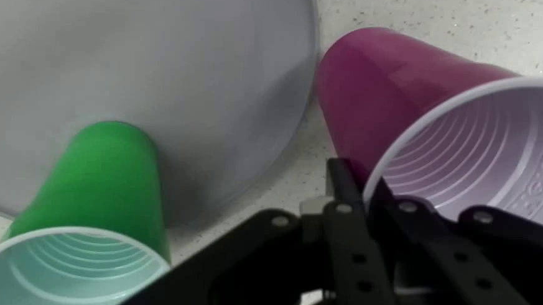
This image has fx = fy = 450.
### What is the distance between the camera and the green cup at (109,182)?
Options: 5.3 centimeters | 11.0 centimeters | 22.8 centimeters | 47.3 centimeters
22.8 centimeters

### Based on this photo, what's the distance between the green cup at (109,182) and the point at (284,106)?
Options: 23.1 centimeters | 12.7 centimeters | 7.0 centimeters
12.7 centimeters

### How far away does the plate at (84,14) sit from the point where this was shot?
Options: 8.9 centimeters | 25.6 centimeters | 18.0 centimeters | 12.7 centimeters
25.6 centimeters

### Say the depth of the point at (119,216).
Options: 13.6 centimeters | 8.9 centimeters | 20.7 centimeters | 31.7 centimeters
20.7 centimeters

